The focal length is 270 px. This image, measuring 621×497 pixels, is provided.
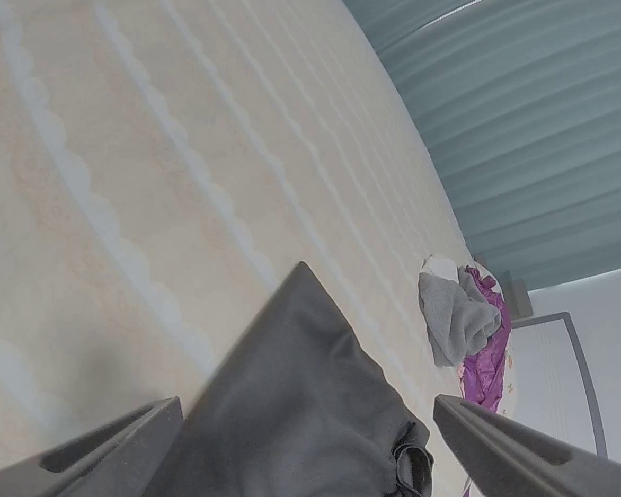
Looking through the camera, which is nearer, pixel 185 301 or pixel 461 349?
pixel 185 301

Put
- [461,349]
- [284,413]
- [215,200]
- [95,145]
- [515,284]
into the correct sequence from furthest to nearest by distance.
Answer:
[515,284]
[461,349]
[215,200]
[284,413]
[95,145]

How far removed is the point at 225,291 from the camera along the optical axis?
168 millimetres

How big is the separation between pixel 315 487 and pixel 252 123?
0.297 meters

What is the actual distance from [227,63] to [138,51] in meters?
0.094

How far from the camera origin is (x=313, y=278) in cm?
22.3

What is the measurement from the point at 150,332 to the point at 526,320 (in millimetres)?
1784

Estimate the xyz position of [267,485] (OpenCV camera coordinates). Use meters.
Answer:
(-0.025, 0.140, 0.128)

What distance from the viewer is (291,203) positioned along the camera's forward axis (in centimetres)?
24.6

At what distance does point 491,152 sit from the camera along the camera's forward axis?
4.213ft

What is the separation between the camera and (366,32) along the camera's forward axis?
1.254 metres

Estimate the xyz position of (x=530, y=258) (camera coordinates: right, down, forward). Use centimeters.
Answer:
(136.0, 4.2, 143.2)

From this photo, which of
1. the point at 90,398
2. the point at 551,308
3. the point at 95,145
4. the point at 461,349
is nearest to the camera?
the point at 90,398

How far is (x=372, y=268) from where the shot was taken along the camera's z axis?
1.089ft

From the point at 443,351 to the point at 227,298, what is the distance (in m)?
0.393

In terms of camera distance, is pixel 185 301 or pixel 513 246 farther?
pixel 513 246

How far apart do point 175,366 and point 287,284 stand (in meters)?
0.099

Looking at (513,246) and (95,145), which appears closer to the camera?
(95,145)

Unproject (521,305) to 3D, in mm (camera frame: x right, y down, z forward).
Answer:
(1250, 319, 1361)

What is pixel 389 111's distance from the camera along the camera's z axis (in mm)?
746

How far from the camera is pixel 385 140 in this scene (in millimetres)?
582

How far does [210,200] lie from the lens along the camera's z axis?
180 mm

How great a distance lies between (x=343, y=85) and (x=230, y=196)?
41.6 centimetres
